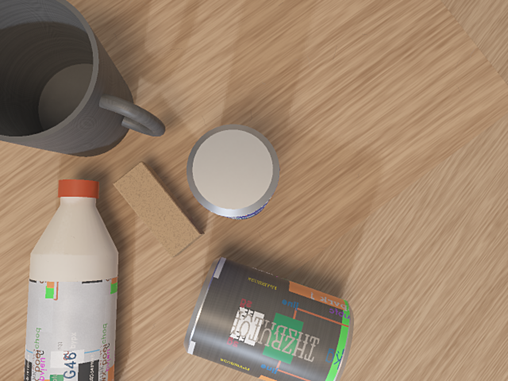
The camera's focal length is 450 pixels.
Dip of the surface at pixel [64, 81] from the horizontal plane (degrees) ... 0
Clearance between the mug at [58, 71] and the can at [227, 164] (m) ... 0.04
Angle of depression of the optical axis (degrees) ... 86
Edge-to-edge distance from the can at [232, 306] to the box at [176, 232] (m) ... 0.02
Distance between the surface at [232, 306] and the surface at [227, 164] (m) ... 0.11
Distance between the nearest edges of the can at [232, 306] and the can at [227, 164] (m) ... 0.03
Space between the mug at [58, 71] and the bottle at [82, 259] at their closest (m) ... 0.02
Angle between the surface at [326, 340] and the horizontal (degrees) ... 17
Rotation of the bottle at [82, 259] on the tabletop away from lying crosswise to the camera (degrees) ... 89
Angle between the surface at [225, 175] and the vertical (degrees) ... 90
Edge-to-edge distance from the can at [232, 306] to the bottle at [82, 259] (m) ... 0.06
